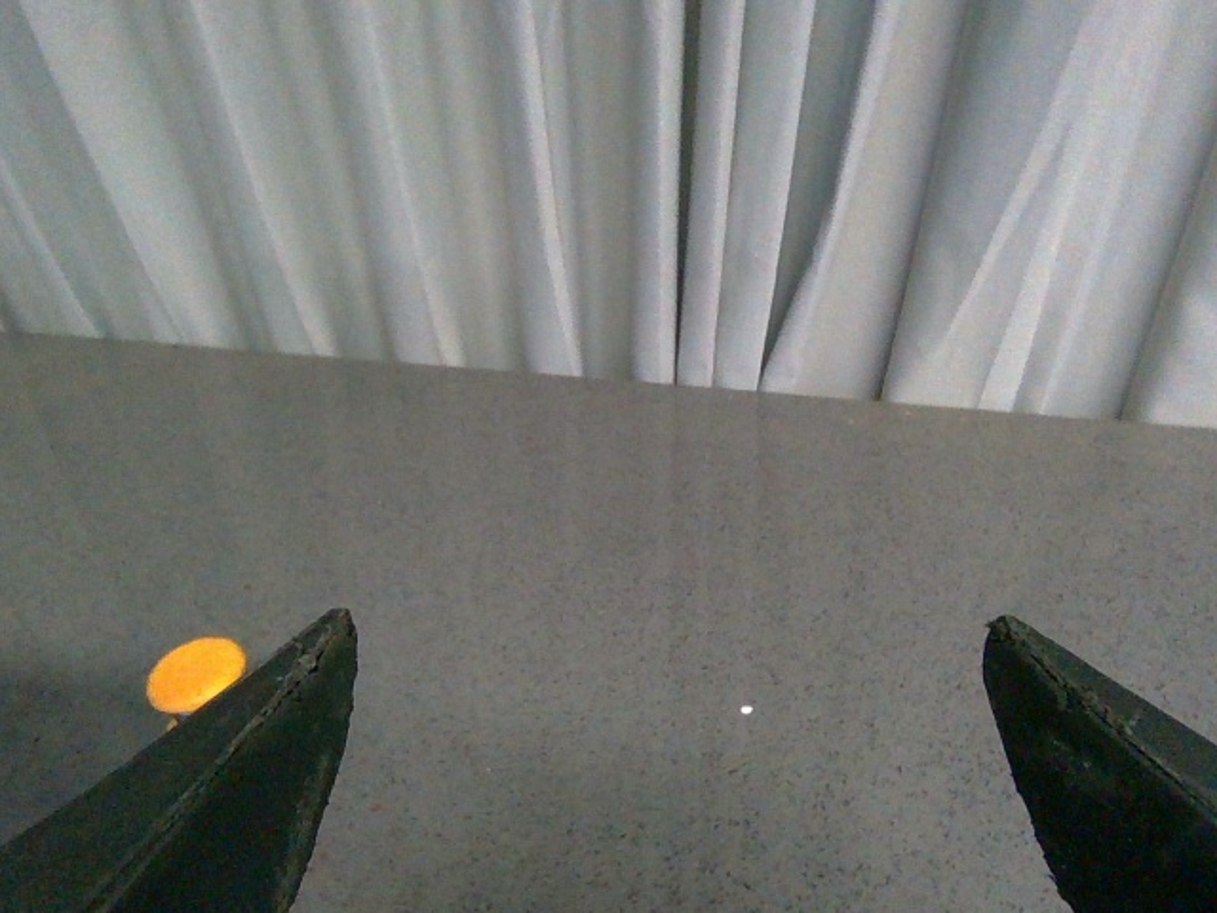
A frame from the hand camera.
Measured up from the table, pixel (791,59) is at 0.266 meters.
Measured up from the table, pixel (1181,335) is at 0.083 meters.
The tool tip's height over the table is 0.234 meters.
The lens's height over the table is 0.306 meters.
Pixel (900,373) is 0.036 meters above the table.
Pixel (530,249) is 0.119 meters above the table.
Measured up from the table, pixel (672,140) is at 0.212 meters.
